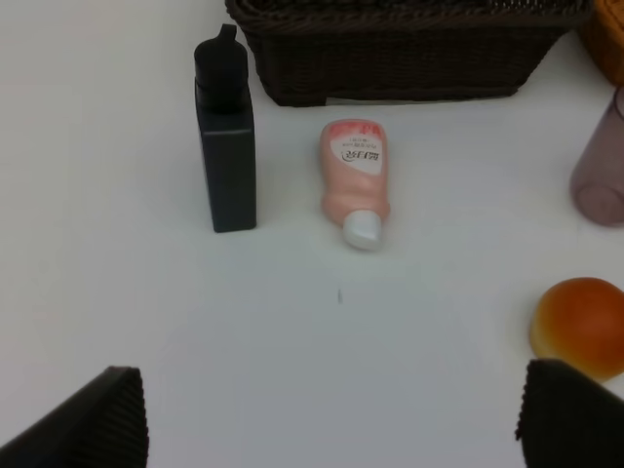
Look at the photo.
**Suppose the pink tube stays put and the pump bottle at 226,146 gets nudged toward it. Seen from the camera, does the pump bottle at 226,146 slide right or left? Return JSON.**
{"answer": "right"}

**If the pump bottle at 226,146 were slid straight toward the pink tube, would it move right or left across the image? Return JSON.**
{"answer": "right"}

